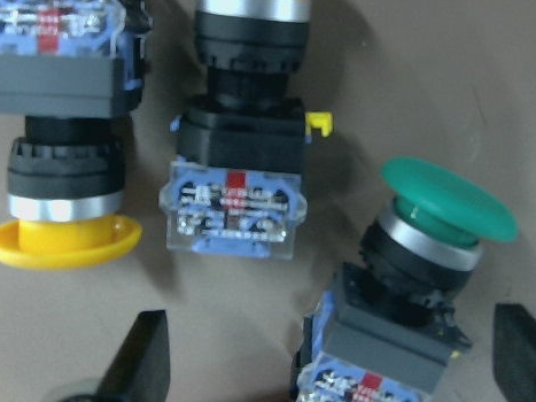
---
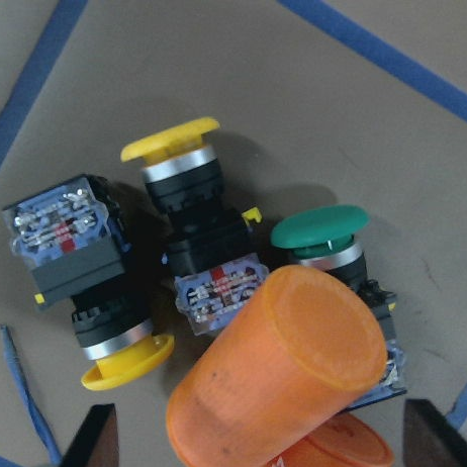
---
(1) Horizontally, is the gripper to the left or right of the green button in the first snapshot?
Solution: left
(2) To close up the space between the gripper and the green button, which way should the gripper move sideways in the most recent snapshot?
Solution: right
